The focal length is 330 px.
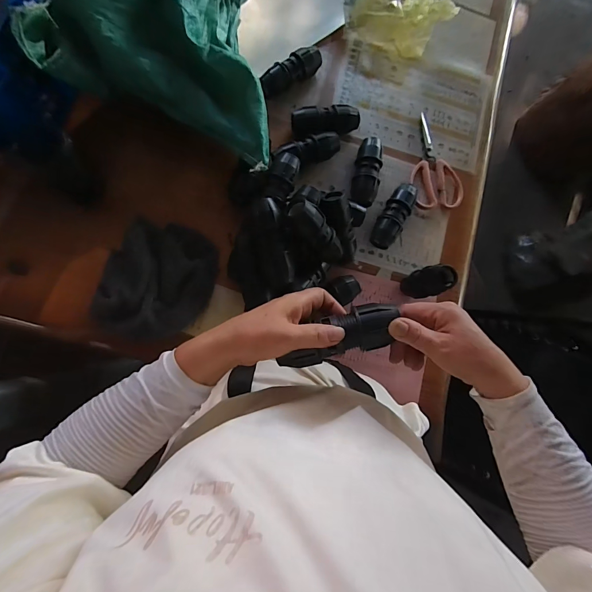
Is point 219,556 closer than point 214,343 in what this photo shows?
Yes

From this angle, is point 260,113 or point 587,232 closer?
point 260,113

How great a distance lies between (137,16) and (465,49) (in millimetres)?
600

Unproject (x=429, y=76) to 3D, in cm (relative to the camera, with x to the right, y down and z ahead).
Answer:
(26.3, -43.1, 64.9)

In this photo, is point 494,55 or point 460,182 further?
point 494,55

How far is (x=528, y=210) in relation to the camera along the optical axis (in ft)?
4.964

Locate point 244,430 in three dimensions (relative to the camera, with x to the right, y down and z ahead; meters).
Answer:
(-0.043, 0.114, 0.280)

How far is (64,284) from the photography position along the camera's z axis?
0.526 metres

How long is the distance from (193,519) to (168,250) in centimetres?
39.5

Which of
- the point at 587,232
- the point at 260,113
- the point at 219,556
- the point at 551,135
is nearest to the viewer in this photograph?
the point at 219,556

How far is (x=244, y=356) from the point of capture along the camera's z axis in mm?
301

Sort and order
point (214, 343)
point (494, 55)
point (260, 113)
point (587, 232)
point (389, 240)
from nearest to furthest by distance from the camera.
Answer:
point (214, 343)
point (260, 113)
point (389, 240)
point (494, 55)
point (587, 232)

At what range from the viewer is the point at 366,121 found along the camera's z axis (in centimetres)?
60.9

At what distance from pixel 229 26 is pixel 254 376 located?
543mm

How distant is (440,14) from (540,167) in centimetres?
120.8

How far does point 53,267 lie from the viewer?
1.720 feet

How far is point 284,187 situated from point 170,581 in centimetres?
45.5

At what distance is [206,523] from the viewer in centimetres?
20.0

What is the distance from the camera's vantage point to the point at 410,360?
0.355 metres

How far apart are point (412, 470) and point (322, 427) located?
0.269 feet

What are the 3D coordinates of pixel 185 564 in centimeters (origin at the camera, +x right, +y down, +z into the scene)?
(-5.9, 14.4, 17.7)

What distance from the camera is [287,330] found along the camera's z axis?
0.293 m

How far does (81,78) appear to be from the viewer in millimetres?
460
